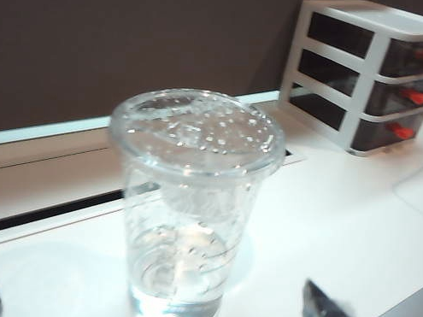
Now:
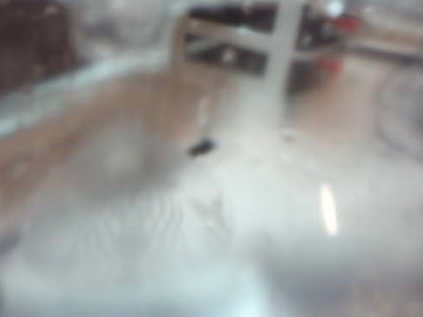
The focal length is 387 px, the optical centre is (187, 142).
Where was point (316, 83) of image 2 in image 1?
[385, 138]
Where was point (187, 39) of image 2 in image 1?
[294, 86]
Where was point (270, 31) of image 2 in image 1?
[350, 94]
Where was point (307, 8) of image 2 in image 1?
[378, 84]
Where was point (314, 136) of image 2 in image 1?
[362, 176]
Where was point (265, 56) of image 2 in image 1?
[344, 111]
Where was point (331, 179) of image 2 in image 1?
[353, 206]
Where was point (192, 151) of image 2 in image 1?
hidden
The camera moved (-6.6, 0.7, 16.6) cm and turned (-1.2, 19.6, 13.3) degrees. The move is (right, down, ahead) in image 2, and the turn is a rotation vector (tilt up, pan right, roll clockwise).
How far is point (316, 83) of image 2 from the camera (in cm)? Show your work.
Match in image 1: (385, 138)
Lens distortion: small
Corrected for the turn = (385, 138) rotated by (1.2, -19.6, -13.3) degrees = (233, 104)
Disparity in x = 233 - 316 = -83 px
Pixels from centre = 233 - 187 = 46 px
Depth = (focal length * move right - pixels from centre * move ahead) / disparity = (387 * (-6.6) - 46 * 16.6) / (-83) = (-2554.2 - 763.6) / (-83) = -3317.8 / (-83) = 40.0 cm
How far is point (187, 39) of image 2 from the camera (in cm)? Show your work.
Match in image 1: (294, 86)
Lens distortion: small
Corrected for the turn = (294, 86) rotated by (1.2, -19.6, -13.3) degrees = (144, 72)
Disparity in x = 144 - 187 = -43 px
Pixels from centre = 144 - 187 = -43 px
Depth = (focal length * move right - pixels from centre * move ahead) / disparity = (387 * (-6.6) - (-43) * 16.6) / (-43) = (-2554.2 - (-713.8)) / (-43) = -1840.4 / (-43) = 42.8 cm
